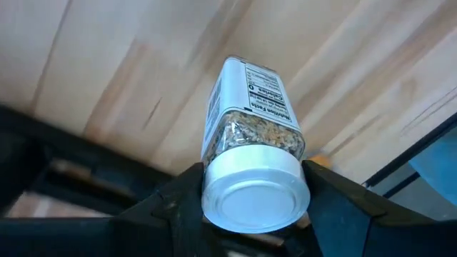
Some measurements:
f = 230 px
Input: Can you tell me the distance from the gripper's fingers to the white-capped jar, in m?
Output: about 0.033 metres
